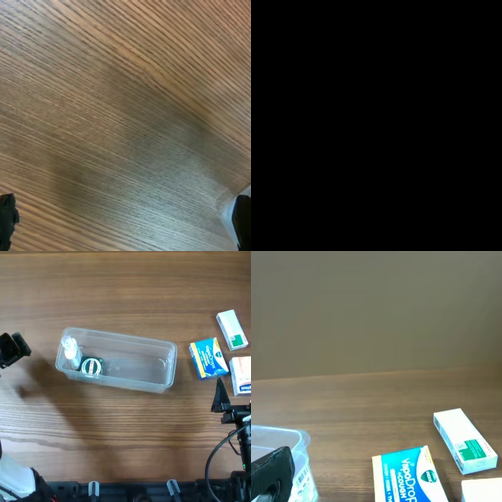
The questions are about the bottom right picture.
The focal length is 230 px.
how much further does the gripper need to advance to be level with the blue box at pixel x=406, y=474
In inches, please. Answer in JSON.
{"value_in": 5.2}
